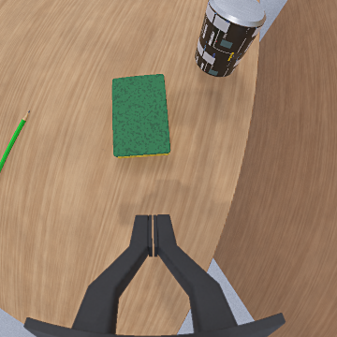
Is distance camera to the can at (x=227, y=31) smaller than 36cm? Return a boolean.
true
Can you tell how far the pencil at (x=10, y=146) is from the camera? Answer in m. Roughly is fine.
about 0.24m
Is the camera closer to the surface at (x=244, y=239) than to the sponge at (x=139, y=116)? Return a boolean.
false
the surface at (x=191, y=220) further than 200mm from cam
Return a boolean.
true
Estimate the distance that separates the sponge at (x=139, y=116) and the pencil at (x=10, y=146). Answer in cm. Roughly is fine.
about 22cm
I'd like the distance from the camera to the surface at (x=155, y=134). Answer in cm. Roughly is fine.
about 23cm
